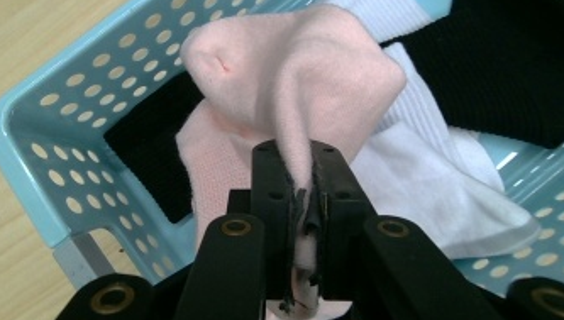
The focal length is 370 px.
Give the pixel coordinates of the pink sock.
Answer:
[300,87]

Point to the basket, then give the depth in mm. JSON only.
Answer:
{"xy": [21, 160], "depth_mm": 146}

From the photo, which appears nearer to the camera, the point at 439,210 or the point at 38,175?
the point at 38,175

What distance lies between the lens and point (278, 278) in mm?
84

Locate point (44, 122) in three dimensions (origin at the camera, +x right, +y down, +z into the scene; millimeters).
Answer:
(-115, -18, 170)

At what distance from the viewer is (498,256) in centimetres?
20.0

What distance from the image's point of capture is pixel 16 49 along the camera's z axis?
0.235 metres

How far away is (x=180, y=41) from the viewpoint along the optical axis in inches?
7.71

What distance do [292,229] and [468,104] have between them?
0.529 ft

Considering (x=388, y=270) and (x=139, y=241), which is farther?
(x=139, y=241)

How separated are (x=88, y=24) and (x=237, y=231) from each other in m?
0.230

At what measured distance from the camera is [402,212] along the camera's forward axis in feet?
0.671

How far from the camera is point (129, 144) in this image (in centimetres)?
21.7

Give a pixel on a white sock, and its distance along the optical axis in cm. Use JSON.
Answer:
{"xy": [446, 178], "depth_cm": 19.7}

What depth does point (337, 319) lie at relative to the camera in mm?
213

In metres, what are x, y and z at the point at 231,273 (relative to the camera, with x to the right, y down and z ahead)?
(-0.008, 0.019, 0.060)

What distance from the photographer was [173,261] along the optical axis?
21.1cm

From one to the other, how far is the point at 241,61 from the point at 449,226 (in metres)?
0.144

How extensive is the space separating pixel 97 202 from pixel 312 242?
13.2 centimetres

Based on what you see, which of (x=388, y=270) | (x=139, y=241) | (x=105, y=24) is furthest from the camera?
(x=139, y=241)
